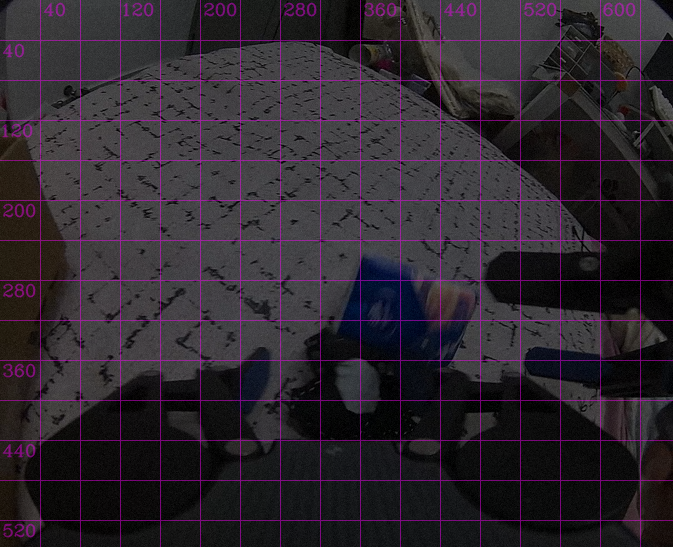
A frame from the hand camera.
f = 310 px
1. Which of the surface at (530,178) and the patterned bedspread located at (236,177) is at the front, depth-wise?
the patterned bedspread located at (236,177)
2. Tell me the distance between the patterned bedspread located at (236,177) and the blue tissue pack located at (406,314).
0.16 meters
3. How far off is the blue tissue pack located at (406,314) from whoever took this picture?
0.15 meters
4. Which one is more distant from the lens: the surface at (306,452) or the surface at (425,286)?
the surface at (425,286)
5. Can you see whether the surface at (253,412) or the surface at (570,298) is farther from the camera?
the surface at (253,412)
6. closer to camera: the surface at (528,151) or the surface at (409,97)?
the surface at (409,97)
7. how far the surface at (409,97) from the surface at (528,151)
0.49 meters
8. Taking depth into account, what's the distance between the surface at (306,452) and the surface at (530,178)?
0.56 meters
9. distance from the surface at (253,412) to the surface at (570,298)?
0.14 meters
